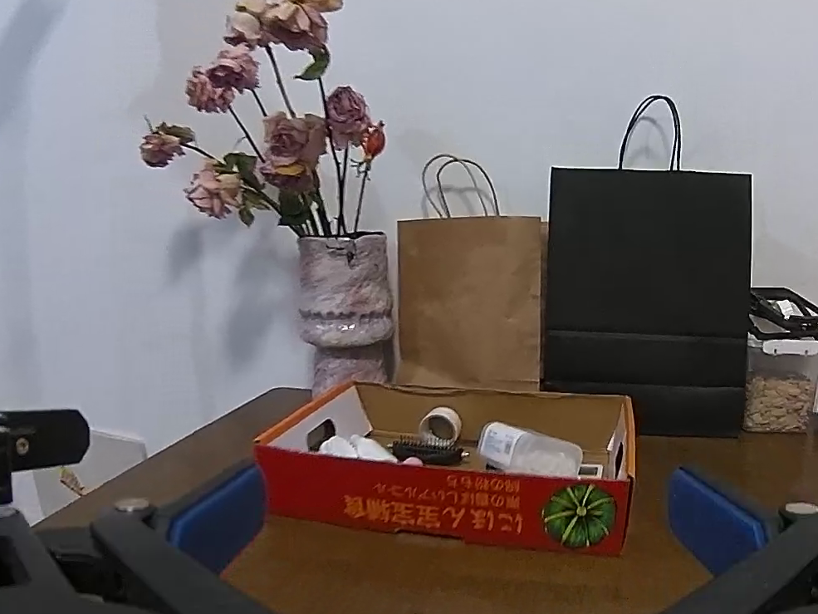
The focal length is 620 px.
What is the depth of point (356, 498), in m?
0.505
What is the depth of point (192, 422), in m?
1.044
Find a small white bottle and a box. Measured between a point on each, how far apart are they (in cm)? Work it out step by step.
Small white bottle: at (511, 448), depth ≈ 53.7 cm
Box: at (474, 504), depth ≈ 48.1 cm
Difference across the image ≈ 4.8 cm
Depth difference = 53.7 - 48.1 = 5.6 cm
Distance = √(difference across the image² + depth difference²) = √(4.8² + 5.6²) = 7.4 cm
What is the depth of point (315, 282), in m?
0.800
